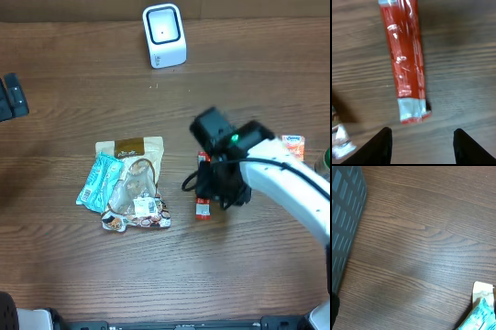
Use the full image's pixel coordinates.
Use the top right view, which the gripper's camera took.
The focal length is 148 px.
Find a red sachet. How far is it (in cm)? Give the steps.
Location: (405, 59)
Endpoints: (391, 61), (422, 58)
Apparent span = sqrt((422 - 391)**2 + (61 - 58)**2) = 31 px
Physical span ~ 2.8 cm
Distance from the camera = focal length * physical span / apparent span = 148 * 2.8 / 31 = 13.4 cm
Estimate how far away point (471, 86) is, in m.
0.144
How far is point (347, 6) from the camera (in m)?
0.123
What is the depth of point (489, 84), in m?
0.141
